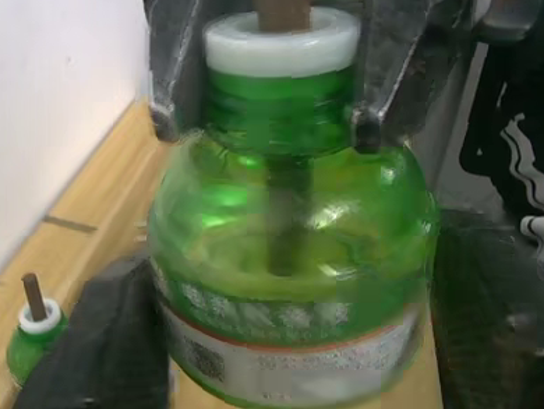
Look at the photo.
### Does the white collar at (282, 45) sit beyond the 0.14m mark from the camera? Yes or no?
no

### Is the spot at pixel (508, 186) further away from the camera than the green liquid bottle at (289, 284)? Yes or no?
yes

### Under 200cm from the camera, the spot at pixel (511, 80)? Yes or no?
yes

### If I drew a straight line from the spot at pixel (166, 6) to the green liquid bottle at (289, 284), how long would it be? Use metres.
Roughly 0.041m.

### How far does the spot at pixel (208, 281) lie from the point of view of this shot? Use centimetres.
Looks like 7.5cm.

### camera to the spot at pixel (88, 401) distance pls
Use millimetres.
62mm from the camera.

